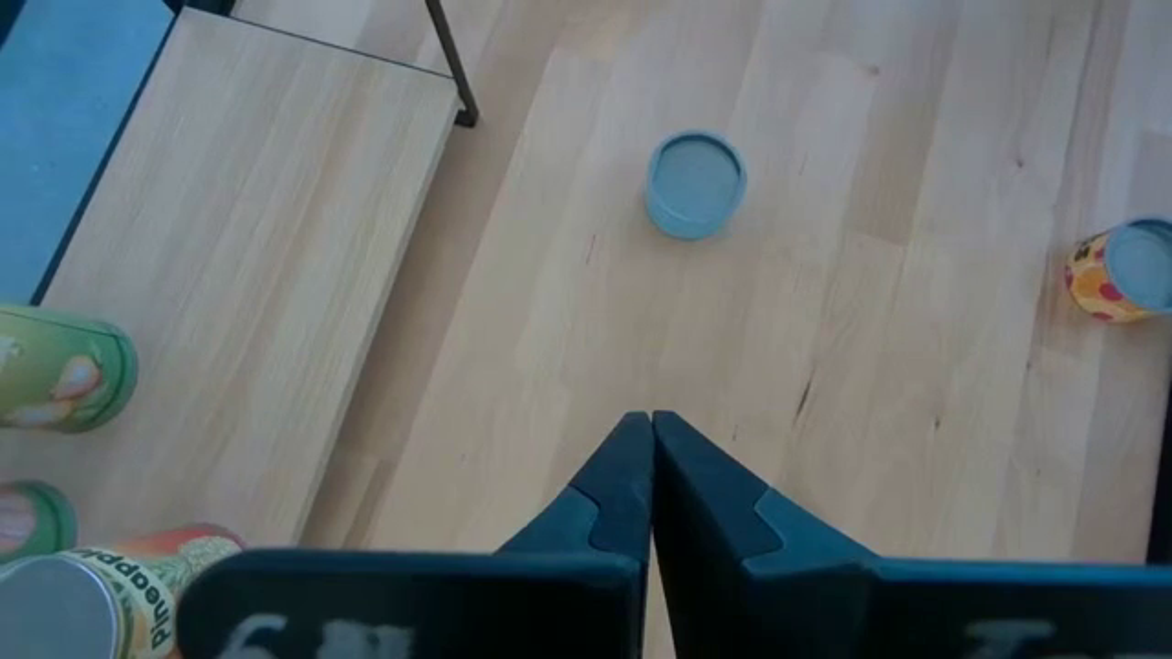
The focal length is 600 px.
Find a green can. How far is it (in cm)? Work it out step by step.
Position in the image: (66, 354)
Opposite edges: (68, 315), (68, 431)
Size in the image = 431 - 315 = 116 px
Actual size: about 6.4 cm
Depth = focal length * actual size / size in the image = 600 * 6.4 / 116 = 33.1 cm
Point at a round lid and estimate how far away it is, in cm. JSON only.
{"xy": [1141, 238], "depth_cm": 38.1}
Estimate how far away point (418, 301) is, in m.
0.403
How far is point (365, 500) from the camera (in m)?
0.379
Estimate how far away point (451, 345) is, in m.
0.398
